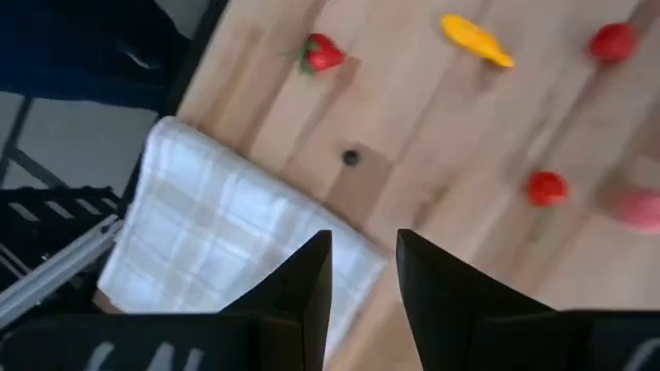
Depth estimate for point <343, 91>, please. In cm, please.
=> About 29.8 cm.
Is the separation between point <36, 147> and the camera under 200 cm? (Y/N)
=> Y
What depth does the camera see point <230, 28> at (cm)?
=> I'd say 32.9 cm.
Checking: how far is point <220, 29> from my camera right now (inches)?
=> Around 13.1 in.
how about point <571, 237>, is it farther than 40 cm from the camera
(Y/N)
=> N
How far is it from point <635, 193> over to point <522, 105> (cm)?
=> The distance is about 9.6 cm.
